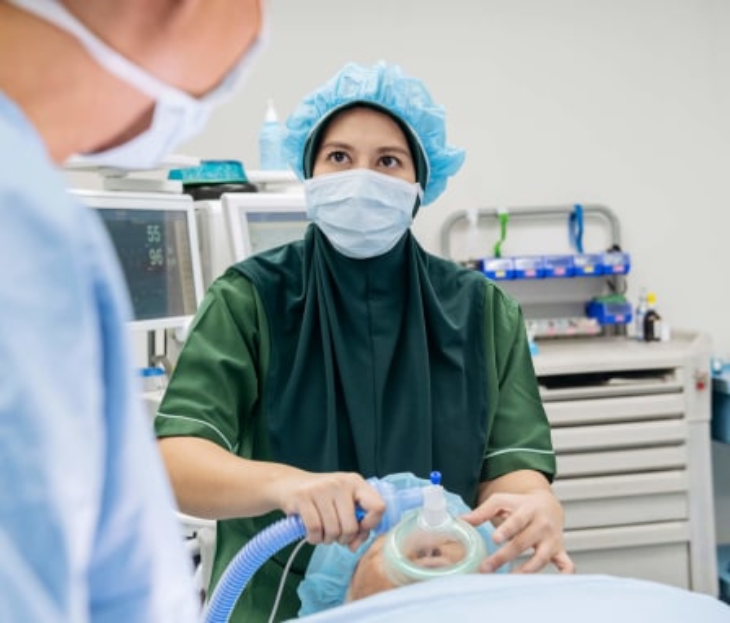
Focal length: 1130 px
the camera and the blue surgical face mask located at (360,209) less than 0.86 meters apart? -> No.
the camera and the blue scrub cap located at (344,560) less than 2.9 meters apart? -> Yes.
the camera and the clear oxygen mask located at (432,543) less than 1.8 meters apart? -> Yes.
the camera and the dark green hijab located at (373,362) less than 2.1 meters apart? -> Yes.
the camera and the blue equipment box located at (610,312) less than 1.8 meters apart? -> No.
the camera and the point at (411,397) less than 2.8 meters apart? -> Yes.
